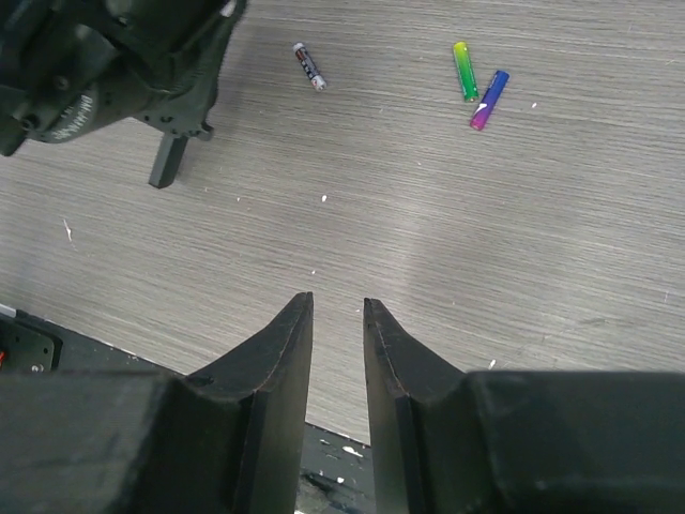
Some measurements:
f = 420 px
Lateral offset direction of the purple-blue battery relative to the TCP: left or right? Right.
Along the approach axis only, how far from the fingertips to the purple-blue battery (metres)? 0.197 meters.
